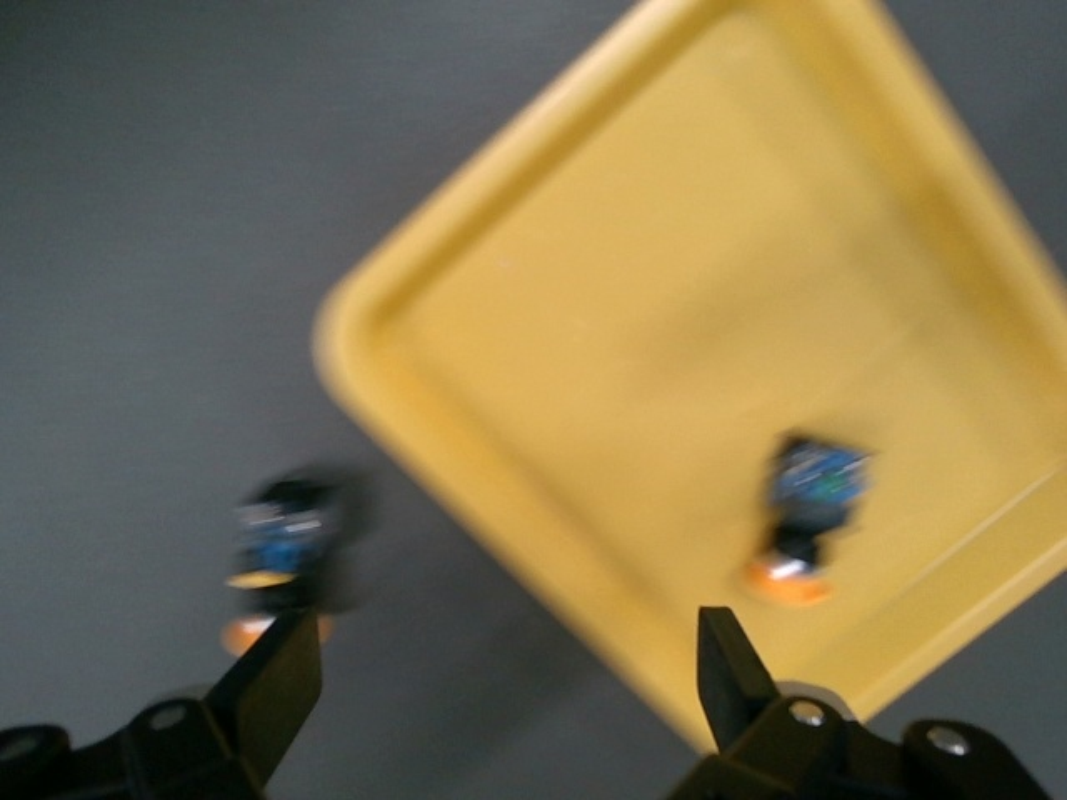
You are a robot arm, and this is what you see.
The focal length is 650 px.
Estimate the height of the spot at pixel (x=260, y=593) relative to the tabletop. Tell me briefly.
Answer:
Its height is 0.029 meters.
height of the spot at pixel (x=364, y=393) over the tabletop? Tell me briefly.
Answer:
Its height is 0.033 meters.
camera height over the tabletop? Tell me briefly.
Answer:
The camera is at 0.301 meters.
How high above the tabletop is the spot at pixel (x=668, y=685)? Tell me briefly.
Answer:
Its height is 0.028 meters.
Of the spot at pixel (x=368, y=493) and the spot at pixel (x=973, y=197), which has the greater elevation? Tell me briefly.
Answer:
The spot at pixel (x=973, y=197) is higher.
